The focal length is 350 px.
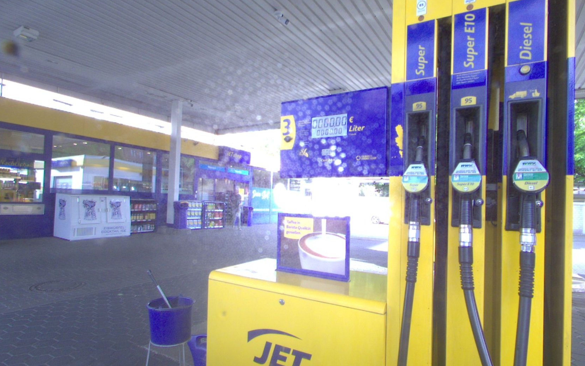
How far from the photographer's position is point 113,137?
36.0 ft

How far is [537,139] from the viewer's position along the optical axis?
1229 mm

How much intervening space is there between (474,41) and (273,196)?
18.2 m

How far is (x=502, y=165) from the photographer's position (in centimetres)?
108

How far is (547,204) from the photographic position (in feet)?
3.57

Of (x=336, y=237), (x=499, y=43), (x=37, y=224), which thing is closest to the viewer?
(x=499, y=43)

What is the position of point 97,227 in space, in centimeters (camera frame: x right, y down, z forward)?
(-559, 122, 961)

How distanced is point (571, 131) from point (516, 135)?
0.22 m

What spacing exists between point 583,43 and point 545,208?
70 cm

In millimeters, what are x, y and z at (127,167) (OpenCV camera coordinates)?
(-8276, -761, 16963)

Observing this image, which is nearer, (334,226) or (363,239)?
(363,239)

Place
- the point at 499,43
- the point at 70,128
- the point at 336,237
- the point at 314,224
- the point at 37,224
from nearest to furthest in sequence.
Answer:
1. the point at 499,43
2. the point at 37,224
3. the point at 70,128
4. the point at 336,237
5. the point at 314,224

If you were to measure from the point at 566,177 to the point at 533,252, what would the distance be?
7365 mm

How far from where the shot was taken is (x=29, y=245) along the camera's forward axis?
794cm

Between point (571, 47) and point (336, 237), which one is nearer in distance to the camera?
point (571, 47)

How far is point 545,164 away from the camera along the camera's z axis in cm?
112

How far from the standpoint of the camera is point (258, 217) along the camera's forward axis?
711 inches

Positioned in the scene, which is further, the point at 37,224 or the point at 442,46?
the point at 37,224

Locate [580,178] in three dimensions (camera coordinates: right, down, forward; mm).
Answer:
(839, -11, 1062)

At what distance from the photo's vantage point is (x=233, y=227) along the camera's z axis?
15204 millimetres

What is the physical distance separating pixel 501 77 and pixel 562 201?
1.39ft

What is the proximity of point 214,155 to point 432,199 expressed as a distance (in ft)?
47.2

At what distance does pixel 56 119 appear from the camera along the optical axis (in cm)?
944
